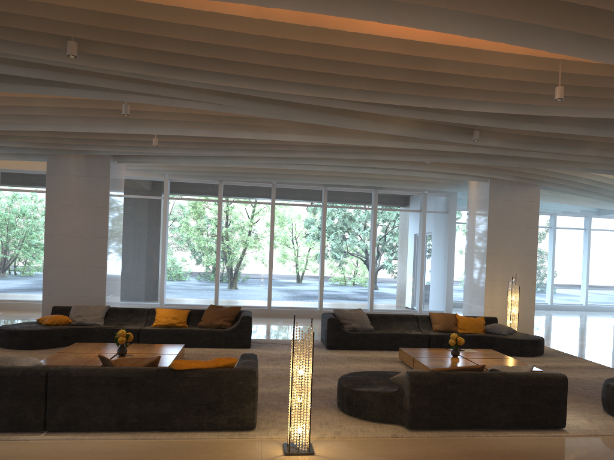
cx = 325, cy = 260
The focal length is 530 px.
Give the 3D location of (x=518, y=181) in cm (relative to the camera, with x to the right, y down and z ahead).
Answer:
(447, -183, 1231)

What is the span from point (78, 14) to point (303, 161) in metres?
6.05

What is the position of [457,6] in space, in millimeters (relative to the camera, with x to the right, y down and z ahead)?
(985, -1898, 3973)

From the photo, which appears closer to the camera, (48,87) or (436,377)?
(436,377)

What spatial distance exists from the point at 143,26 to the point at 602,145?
7.10m

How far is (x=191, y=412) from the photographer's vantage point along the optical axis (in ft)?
16.1

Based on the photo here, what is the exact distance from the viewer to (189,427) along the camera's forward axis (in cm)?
492

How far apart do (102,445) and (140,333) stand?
4611 millimetres

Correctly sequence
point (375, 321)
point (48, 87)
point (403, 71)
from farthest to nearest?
point (375, 321)
point (48, 87)
point (403, 71)

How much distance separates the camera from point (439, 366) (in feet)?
24.1

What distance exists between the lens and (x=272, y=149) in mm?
9719

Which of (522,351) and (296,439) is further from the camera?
(522,351)

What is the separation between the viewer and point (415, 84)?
20.0 feet

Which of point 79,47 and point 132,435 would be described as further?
point 79,47

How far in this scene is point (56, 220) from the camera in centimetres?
1097

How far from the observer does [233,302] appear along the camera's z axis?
14123 mm

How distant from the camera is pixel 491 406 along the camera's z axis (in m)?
5.28

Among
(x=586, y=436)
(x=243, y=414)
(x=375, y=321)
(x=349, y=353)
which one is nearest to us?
(x=243, y=414)

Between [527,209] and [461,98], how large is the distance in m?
6.95

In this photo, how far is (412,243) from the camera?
14755mm

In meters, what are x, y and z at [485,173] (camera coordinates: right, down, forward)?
(3.41, -1.86, 11.32)

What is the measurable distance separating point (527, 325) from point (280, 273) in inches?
248

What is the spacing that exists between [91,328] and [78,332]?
204 millimetres
